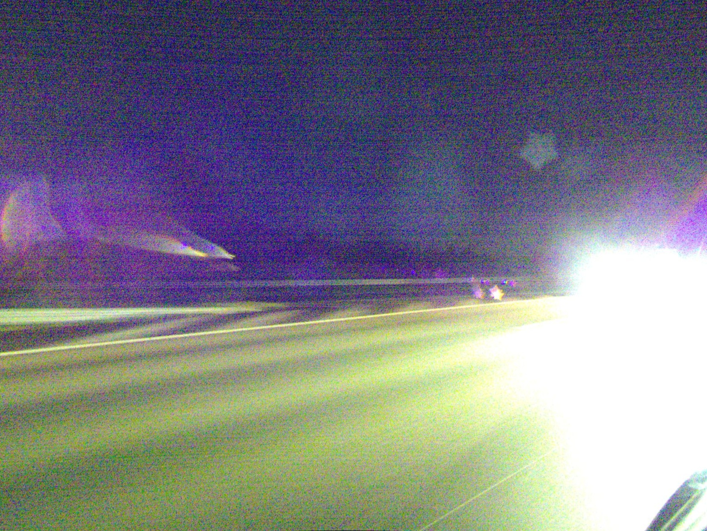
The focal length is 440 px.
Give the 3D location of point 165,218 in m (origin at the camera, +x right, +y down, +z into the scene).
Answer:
(-10.66, -2.55, 24.66)

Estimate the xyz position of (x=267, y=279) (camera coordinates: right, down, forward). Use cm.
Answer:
(-502, 77, 2556)

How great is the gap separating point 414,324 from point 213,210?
2028 cm

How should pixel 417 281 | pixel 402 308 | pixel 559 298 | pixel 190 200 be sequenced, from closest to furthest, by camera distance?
pixel 402 308 → pixel 559 298 → pixel 190 200 → pixel 417 281

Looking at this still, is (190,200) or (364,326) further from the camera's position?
(190,200)

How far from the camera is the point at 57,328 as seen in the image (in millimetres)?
10180

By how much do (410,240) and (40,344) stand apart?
69.3 m

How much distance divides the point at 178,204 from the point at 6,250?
27.4 feet

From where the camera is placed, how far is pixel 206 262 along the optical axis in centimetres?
2550

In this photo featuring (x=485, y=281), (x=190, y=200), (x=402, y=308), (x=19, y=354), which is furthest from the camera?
(x=485, y=281)

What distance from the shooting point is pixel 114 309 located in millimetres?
13654

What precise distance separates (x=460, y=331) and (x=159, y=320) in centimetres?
773

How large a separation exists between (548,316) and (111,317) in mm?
12126

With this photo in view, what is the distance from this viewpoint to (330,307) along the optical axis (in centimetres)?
1506

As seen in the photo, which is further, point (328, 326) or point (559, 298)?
point (559, 298)

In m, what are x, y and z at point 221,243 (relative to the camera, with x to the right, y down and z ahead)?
(-7.79, -1.23, 25.62)

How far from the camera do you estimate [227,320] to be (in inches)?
456

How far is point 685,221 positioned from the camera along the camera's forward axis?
75.4 m

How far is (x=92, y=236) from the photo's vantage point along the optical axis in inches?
913

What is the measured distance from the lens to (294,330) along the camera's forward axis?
10.0 m

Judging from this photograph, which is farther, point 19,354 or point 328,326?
point 328,326

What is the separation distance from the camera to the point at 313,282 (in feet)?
80.7

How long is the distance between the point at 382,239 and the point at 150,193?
4443cm
